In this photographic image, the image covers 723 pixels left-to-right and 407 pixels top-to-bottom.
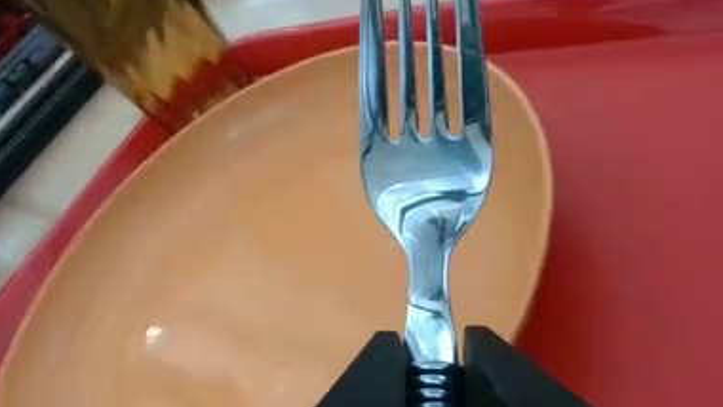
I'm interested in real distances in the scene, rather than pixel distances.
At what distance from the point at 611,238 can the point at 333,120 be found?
14.9 centimetres

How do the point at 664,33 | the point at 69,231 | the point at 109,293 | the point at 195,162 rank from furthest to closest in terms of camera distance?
1. the point at 69,231
2. the point at 195,162
3. the point at 109,293
4. the point at 664,33

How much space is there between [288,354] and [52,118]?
0.415m

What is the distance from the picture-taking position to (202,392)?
0.238m

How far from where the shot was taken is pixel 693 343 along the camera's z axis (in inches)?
6.50

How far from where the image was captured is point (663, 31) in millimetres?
254

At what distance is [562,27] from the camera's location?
280 millimetres

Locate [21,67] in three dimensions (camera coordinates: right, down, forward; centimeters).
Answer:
(-206.4, -82.1, 378.2)

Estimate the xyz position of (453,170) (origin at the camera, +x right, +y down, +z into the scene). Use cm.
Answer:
(1.7, -0.6, 11.7)

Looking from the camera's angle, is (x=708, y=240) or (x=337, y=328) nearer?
(x=708, y=240)

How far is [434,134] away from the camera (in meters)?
0.120

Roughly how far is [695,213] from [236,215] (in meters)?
0.200

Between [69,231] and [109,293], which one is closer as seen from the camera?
[109,293]

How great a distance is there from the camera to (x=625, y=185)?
0.213 metres

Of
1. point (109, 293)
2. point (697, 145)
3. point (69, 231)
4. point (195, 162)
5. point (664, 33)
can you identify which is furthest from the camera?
point (69, 231)

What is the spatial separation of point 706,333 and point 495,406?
12.1 centimetres

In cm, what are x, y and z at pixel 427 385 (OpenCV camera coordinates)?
(1.0, 2.9, 9.5)

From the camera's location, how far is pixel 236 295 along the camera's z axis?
269mm

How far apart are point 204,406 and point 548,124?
0.580 feet

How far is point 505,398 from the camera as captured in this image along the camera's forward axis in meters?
0.074

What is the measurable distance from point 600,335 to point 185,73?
0.265 meters

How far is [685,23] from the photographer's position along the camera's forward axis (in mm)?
248

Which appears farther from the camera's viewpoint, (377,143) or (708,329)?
(708,329)
